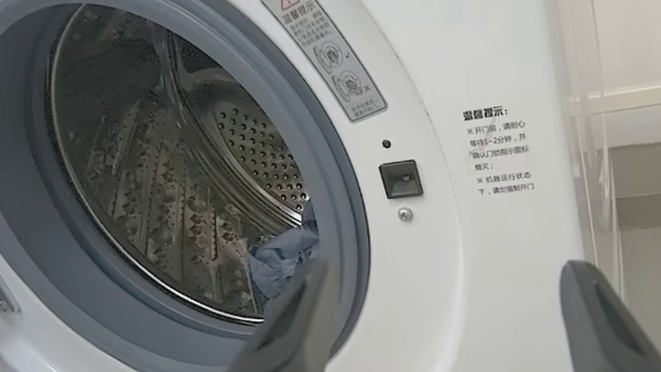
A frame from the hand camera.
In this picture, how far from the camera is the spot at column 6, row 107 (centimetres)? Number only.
43.6
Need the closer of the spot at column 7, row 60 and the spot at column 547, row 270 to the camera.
spot at column 547, row 270
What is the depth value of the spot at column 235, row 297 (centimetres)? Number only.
65.2
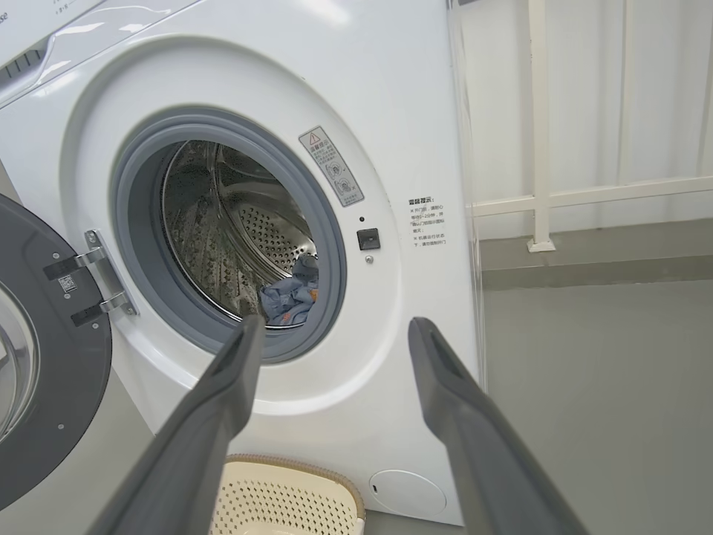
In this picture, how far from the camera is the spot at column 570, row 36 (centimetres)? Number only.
84.4
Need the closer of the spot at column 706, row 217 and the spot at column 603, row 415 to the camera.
spot at column 603, row 415
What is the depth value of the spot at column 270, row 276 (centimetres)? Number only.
78.2
